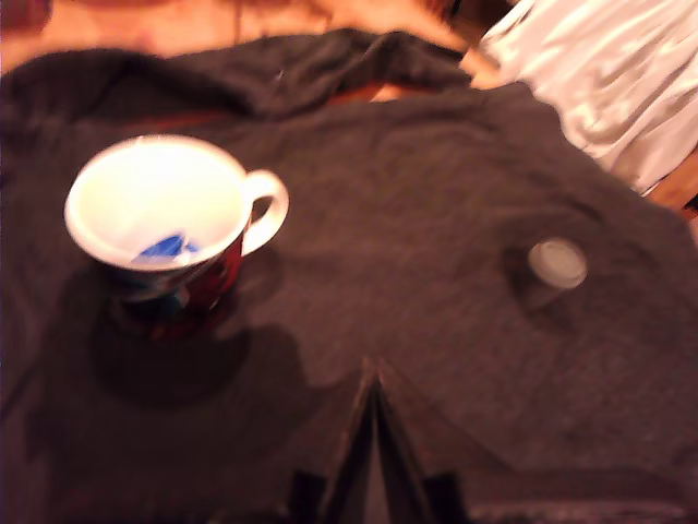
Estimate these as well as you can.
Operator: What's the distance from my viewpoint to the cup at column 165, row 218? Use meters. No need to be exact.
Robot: Roughly 0.28m
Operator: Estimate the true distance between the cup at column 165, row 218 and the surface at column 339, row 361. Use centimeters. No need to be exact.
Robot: Roughly 13cm
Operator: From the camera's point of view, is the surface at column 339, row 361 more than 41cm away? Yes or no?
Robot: No
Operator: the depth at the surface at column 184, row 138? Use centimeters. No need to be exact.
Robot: Roughly 37cm
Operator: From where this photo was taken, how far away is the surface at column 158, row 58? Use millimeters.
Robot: Roughly 365mm
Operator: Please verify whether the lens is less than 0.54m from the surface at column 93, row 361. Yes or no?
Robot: Yes
